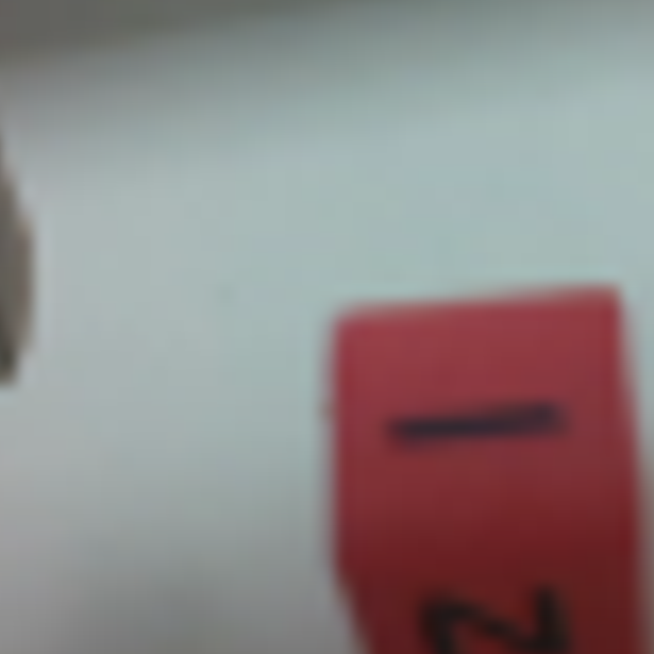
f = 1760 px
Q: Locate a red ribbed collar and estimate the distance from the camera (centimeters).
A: Red ribbed collar not visible.
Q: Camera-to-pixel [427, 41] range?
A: 27.1cm.
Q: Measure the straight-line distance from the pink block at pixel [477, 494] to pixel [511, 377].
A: 1.4cm.
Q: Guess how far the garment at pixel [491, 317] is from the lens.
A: Not found.
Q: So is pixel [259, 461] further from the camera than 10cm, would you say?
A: Yes.
